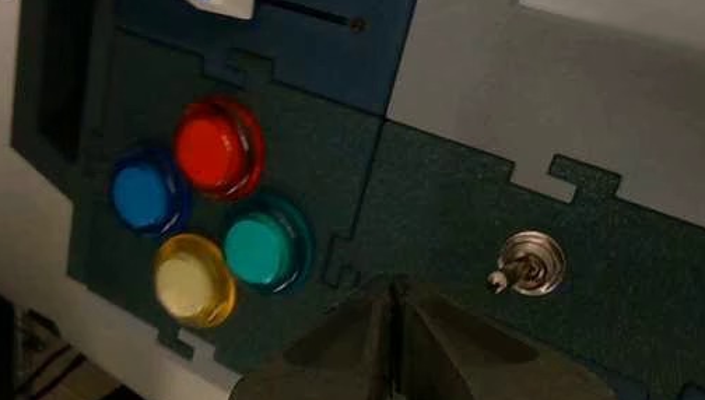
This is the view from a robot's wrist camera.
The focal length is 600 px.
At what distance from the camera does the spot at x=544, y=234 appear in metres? 0.152 m.
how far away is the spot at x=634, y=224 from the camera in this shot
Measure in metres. 0.143 m.
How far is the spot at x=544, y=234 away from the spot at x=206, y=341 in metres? 0.121 m.
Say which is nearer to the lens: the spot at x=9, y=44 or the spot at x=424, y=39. The spot at x=424, y=39.
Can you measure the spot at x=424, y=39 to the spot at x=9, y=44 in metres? 0.280 m.
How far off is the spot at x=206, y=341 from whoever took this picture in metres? 0.207 m.
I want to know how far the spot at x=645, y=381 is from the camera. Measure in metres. 0.149 m.
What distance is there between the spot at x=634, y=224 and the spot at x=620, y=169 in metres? 0.014 m.
